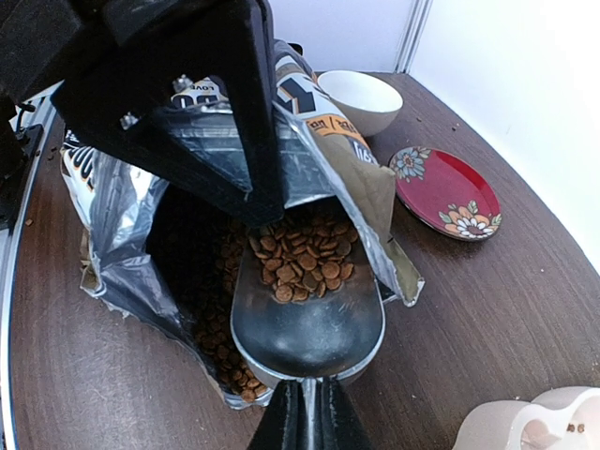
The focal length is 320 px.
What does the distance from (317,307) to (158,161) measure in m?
0.086

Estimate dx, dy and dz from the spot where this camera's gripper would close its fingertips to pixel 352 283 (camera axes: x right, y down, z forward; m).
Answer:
(0.019, -0.028, 0.044)

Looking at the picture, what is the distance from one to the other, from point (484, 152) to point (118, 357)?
1.879 ft

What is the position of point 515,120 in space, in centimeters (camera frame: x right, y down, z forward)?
(37.6, -18.3, 46.3)

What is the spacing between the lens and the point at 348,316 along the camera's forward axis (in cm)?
12.6

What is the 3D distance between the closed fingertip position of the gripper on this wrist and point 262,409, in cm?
13.6

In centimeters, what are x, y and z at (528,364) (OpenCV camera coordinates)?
(22.3, 14.1, 24.1)

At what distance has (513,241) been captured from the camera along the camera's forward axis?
34.6 cm

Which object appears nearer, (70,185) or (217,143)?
(217,143)

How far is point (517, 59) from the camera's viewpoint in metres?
0.418

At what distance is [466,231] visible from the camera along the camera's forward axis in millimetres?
330

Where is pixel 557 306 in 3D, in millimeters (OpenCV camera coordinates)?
(304, 100, 290)

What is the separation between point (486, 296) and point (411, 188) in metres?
0.152

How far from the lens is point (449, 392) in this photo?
0.723 ft

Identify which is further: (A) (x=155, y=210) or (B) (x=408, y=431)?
(B) (x=408, y=431)

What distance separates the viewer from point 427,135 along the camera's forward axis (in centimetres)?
47.0

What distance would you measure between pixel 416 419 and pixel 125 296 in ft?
0.725

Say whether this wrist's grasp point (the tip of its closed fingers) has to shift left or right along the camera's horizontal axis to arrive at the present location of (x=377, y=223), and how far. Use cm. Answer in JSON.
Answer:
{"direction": "right", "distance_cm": 2.4}

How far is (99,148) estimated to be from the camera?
0.083 meters

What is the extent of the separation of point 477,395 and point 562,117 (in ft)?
1.448

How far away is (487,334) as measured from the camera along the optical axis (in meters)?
0.259

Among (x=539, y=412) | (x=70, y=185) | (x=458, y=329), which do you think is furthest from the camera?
(x=458, y=329)

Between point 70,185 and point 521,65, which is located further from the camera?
point 521,65

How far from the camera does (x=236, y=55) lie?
0.067m

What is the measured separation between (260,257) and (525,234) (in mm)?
386

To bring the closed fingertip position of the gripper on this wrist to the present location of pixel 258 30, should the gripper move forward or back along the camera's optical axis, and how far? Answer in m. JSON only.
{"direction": "back", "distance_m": 0.022}

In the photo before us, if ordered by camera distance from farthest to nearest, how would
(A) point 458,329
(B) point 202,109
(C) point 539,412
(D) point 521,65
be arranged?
(D) point 521,65
(A) point 458,329
(C) point 539,412
(B) point 202,109
